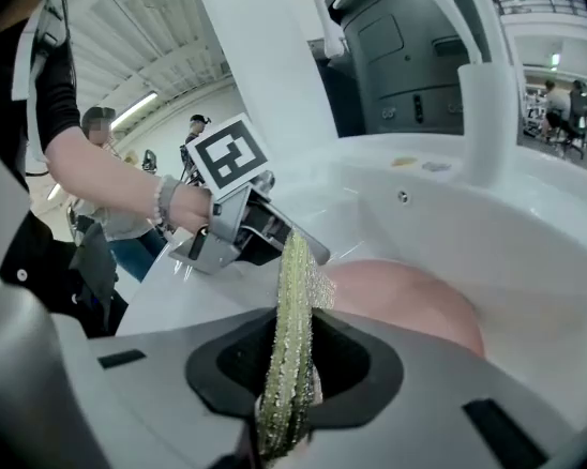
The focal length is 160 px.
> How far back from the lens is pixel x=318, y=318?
Around 85 mm
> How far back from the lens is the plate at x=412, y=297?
Around 176 mm
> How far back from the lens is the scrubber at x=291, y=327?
Around 77 mm
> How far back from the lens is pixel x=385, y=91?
Around 379 mm
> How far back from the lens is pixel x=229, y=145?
Around 131 mm
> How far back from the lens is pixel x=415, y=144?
Around 209 mm
